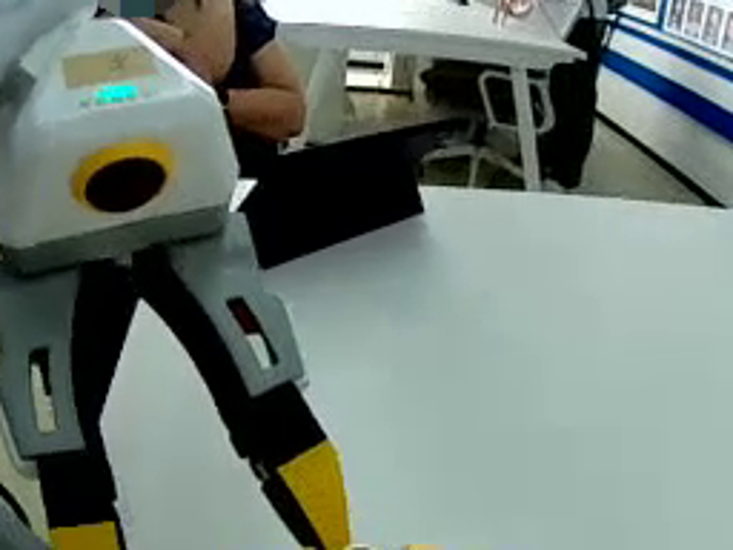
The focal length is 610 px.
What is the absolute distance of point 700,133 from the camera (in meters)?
2.91

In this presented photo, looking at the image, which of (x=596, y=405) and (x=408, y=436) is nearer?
(x=408, y=436)

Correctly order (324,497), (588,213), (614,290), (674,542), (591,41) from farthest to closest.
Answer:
1. (591,41)
2. (588,213)
3. (614,290)
4. (674,542)
5. (324,497)

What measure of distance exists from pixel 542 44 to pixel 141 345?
201.2 centimetres

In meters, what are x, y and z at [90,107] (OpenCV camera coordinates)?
(-0.068, -0.041, 0.134)

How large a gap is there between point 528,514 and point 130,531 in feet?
0.78

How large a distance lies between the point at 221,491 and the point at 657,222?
2.144 feet

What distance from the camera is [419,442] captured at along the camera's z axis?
39.1 cm

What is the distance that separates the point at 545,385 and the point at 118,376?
322 millimetres

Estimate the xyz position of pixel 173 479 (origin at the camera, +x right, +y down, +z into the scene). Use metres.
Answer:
(-0.118, 0.125, 0.341)

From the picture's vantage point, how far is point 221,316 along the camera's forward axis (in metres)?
0.19

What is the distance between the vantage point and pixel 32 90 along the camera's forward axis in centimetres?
13.4

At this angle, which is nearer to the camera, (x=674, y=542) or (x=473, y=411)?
(x=674, y=542)

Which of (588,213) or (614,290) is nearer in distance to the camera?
(614,290)

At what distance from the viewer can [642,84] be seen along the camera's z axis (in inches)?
135.15

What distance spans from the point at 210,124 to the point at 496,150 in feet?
8.39

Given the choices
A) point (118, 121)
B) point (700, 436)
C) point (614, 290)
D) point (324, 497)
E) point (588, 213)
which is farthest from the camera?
point (588, 213)

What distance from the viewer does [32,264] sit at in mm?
165

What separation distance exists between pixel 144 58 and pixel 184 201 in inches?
1.78

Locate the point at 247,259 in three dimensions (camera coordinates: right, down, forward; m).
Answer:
(-0.041, -0.005, 0.204)

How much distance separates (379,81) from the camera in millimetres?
3920

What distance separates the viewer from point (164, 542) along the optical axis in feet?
0.99

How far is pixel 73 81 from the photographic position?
136 mm
